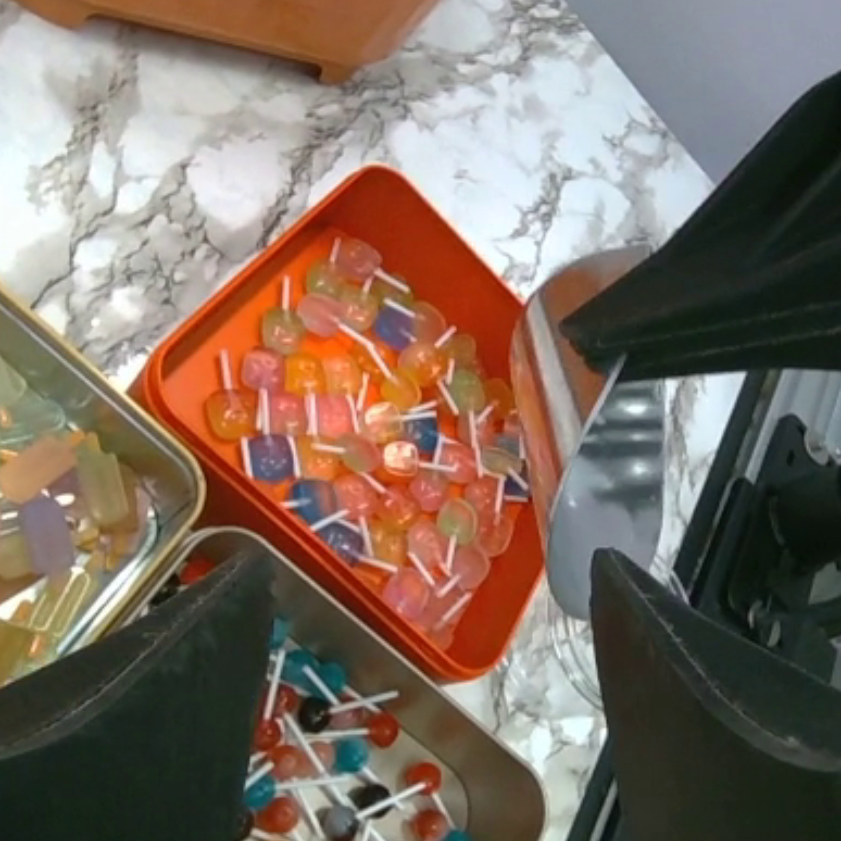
Operator: Could you tell me how far to the left or right the orange tray seen at 379,209 is from the fingers?
[A] right: 1.4 in [B] left: 1.4 in
Robot: [B] left: 1.4 in
Operator: How far does the TCP still need to travel forward to reach the level of the orange tray seen at 379,209?
[A] 5.8 in [B] 2.9 in [C] 11.4 in
Robot: [C] 11.4 in
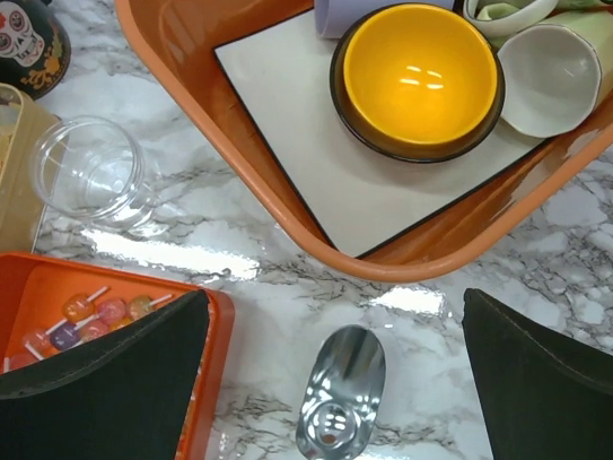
Operator: Could you tell me how far to the left or right the dark mug seen at 28,44 is from the fingers?
[A] left: 10.3 in [B] right: 10.3 in
Robot: [A] left: 10.3 in
Operator: How far does the TCP still need to travel forward to reach the level of the dark mug seen at 28,44?
[A] 11.1 in [B] 2.5 in [C] 5.2 in [D] 23.6 in
Robot: [A] 11.1 in
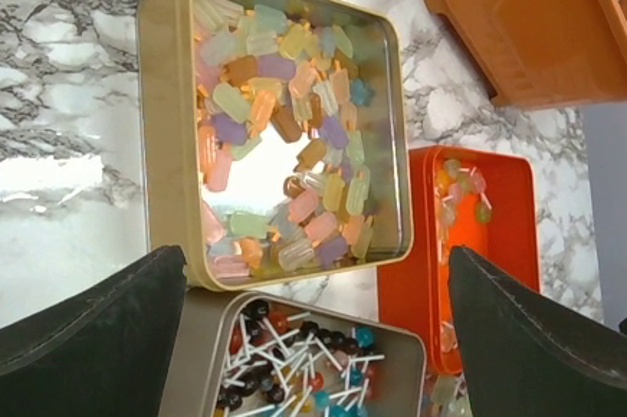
Operator: Could you tell me how far to the left or right the gold tin seen at 164,16 is from the fingers?
[A] right: 3.5 in [B] left: 3.5 in
Robot: [B] left: 3.5 in
Operator: How far does the TCP still need to travel forward to reach the level of the gold tin seen at 164,16?
[A] 7.5 in [B] 16.1 in
Robot: [A] 7.5 in
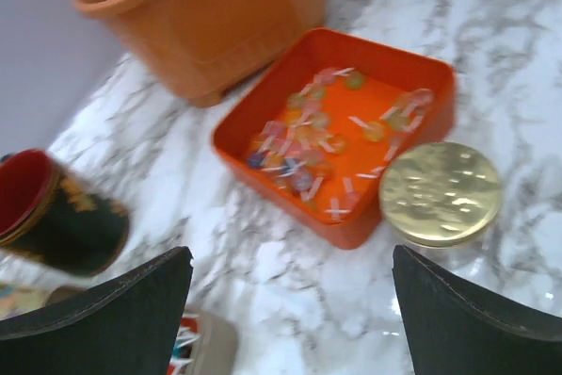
Operator: Could you tell me how far to the left or right the orange tray seen at 393,72 is from the fingers?
[A] right: 4.0 in [B] left: 4.0 in
Robot: [A] right: 4.0 in
Operator: How far does the TCP still need to travel forward to reach the level of the orange tray seen at 393,72?
[A] 10.8 in [B] 15.5 in
Robot: [A] 10.8 in
